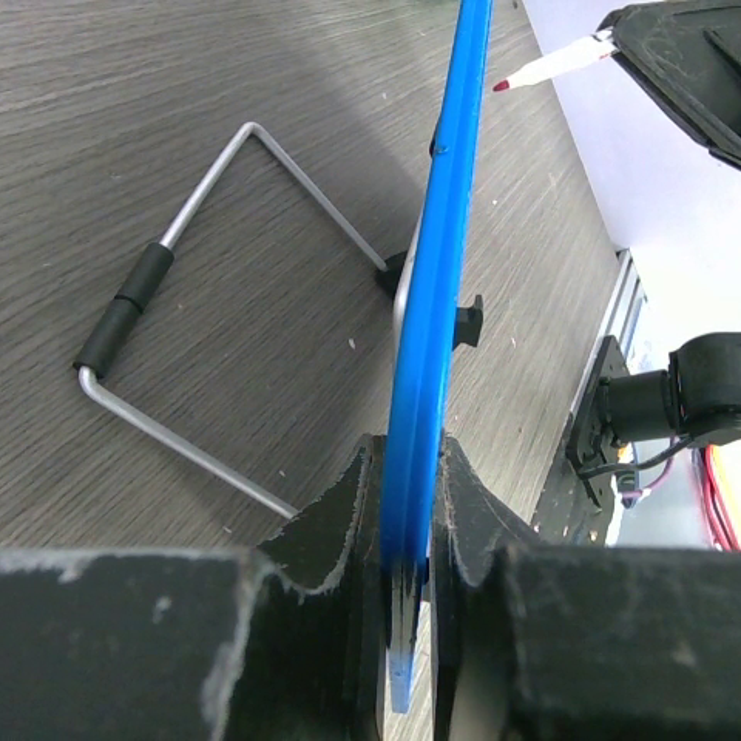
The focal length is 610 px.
Relative to my fingertips, how far to the side is the marker?
(a) left 71 millimeters
(b) right 71 millimeters
b
The marker — how far ahead of the fingertips along the approach axis?
(a) 622 millimeters
(b) 172 millimeters
(c) 90 millimeters
(d) 327 millimeters
b
